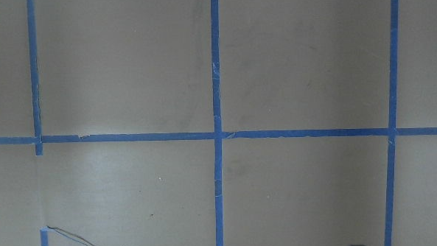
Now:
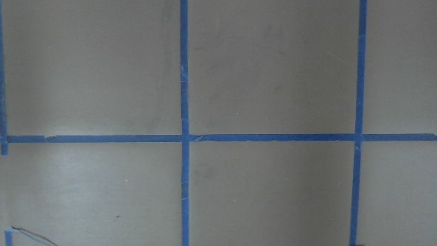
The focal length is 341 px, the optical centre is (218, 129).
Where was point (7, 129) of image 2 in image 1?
[41, 129]
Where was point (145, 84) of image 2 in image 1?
[177, 82]
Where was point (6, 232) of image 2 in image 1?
[41, 231]
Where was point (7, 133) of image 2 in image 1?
[42, 133]
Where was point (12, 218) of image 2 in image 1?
[47, 218]
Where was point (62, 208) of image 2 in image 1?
[96, 207]
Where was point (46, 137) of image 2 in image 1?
[80, 136]
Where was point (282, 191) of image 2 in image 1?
[316, 187]
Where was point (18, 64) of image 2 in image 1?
[52, 65]
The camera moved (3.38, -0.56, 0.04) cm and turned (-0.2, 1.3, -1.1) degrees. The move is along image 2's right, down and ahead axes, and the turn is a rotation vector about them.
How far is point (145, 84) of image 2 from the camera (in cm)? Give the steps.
In image 1: (177, 82)
Lens distortion: small
Corrected for the turn = (177, 82) rotated by (0.2, -1.3, 1.1) degrees = (170, 80)
Disparity in x = 170 - 145 = 25 px
Pixels from centre = 170 - 218 = -48 px
Depth = (focal length * move right - pixels from centre * move ahead) / disparity = (341 * 3.38 - (-48) * 0.04) / 25 = (1152.58 - (-1.92)) / 25 = 1154.5 / 25 = 46.2 cm
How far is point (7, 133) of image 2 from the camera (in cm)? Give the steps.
In image 1: (42, 133)
Lens distortion: small
Corrected for the turn = (42, 133) rotated by (0.2, -1.3, 1.1) degrees = (32, 128)
Disparity in x = 32 - 7 = 25 px
Pixels from centre = 32 - 218 = -186 px
Depth = (focal length * move right - pixels from centre * move ahead) / disparity = (341 * 3.38 - (-186) * 0.04) / 25 = (1152.58 - (-7.44)) / 25 = 1160.02 / 25 = 46.4 cm
